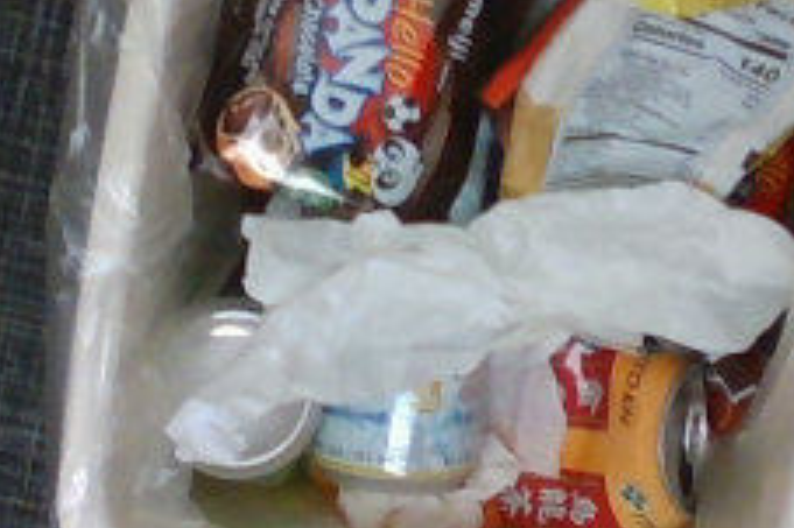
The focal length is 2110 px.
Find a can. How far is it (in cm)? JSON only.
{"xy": [631, 403], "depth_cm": 71.3}
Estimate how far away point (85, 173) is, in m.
0.643
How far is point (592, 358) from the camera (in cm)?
71.7
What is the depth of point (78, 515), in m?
0.639
